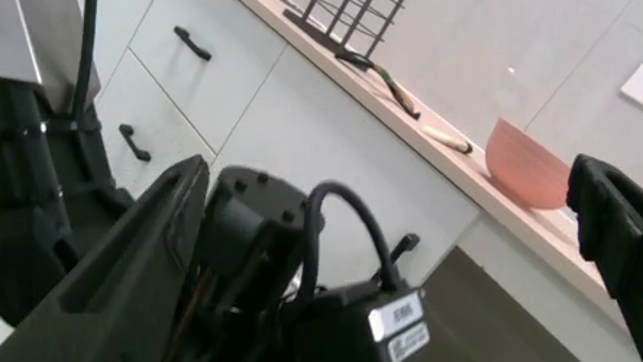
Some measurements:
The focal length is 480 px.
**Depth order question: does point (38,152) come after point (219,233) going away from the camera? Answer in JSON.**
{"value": true}

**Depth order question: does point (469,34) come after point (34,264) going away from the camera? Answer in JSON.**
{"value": true}

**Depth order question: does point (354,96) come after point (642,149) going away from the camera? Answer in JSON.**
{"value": false}

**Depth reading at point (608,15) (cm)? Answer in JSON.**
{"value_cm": 99.9}

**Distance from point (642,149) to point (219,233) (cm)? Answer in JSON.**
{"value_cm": 100.6}

